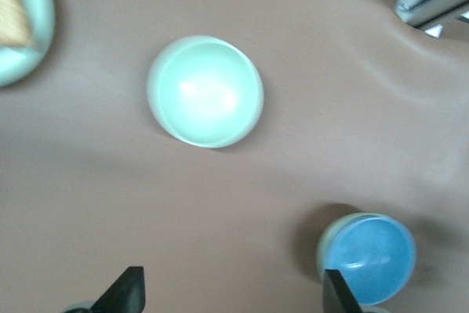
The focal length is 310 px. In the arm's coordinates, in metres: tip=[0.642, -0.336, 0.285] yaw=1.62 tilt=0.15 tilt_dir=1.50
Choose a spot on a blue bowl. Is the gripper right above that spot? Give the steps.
Blue bowl: at (370, 247)
Spot straight below the gripper: (218, 192)
Error right in the picture ≈ 0.222 m
Error up in the picture ≈ -0.088 m
Picture right, in the arm's axes = (cos(yaw), sin(yaw)) = (cos(1.62), sin(1.62)) = (-0.049, 0.999)
Picture up, in the arm's axes = (-sin(yaw), cos(yaw)) = (-0.999, -0.049)
Move = error right * picture right + error up * picture up = 0.222 * (-0.049, 0.999) + (-0.088) * (-0.999, -0.049) = (0.077, 0.226) m
Goal = tip + move = (0.642, -0.336) + (0.077, 0.226) = (0.719, -0.110) m
Distance to move = sqrt(0.077^2 + 0.226^2) = 0.239 m
Lined up (within 0.02 m)? 0.239 >= 0.02, so no
